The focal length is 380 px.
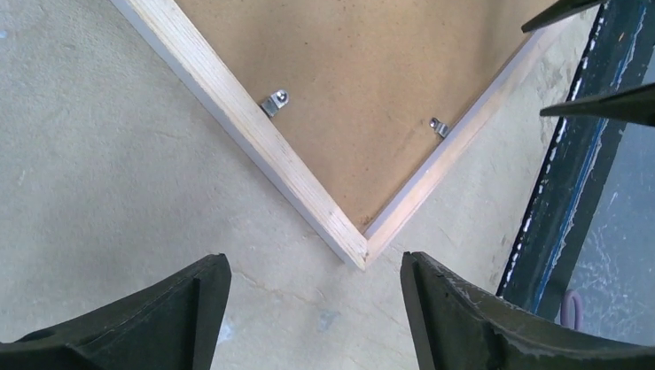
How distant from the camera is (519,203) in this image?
1.119 ft

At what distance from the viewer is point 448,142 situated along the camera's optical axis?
0.253m

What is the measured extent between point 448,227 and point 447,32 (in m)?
0.141

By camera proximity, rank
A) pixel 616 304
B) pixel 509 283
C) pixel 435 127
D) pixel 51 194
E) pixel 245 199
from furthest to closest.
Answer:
1. pixel 616 304
2. pixel 509 283
3. pixel 435 127
4. pixel 245 199
5. pixel 51 194

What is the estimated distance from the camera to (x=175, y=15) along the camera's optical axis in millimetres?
156

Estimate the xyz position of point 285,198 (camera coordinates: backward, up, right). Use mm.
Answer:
(-215, -8, -23)

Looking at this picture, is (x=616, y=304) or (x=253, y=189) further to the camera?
(x=616, y=304)

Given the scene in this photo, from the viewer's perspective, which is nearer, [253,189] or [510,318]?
[510,318]

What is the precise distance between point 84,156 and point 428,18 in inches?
7.99

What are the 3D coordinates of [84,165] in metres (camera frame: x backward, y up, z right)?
(-0.163, 0.008, -0.103)

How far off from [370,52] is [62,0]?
0.471 ft

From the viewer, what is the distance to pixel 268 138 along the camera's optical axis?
0.184 metres

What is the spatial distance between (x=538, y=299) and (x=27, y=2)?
43.9cm

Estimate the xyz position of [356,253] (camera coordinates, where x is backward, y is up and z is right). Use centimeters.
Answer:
(-22.0, -4.0, 1.7)

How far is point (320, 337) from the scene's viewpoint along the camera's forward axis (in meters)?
0.244

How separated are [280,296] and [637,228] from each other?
49.8cm

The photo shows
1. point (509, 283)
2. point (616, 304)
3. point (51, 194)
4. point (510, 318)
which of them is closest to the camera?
point (510, 318)

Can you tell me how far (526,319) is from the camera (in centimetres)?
8.1

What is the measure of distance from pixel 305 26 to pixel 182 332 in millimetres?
155

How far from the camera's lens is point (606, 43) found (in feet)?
1.213

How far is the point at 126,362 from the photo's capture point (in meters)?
0.077

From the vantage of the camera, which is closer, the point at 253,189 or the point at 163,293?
the point at 163,293

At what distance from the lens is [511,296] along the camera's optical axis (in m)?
0.353
